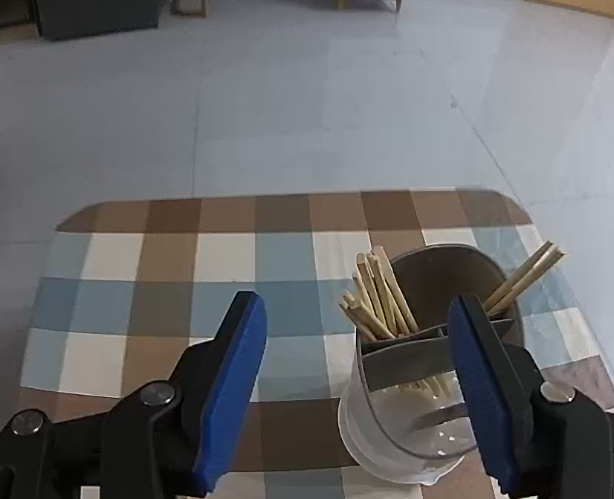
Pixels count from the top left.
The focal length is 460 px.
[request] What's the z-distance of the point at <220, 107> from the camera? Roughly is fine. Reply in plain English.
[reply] The point at <220, 107> has a depth from the camera of 1.2 m.
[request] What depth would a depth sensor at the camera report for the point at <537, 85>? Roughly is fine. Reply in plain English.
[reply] The distance between the lens and the point at <537, 85> is 1.5 m.
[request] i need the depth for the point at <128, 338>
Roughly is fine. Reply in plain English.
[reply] The range from the camera to the point at <128, 338> is 0.4 m.
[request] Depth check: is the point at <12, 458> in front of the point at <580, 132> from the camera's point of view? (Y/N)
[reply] Y
